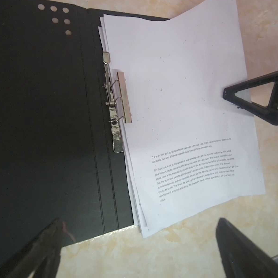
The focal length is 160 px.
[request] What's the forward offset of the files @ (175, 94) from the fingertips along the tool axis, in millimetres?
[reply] 208 millimetres from the fingertips.
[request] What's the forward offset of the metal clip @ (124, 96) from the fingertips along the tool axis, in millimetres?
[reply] 161 millimetres from the fingertips.
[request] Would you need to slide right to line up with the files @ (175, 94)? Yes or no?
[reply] yes
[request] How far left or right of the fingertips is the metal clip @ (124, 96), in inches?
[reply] For the metal clip @ (124, 96): 0.7 inches left.
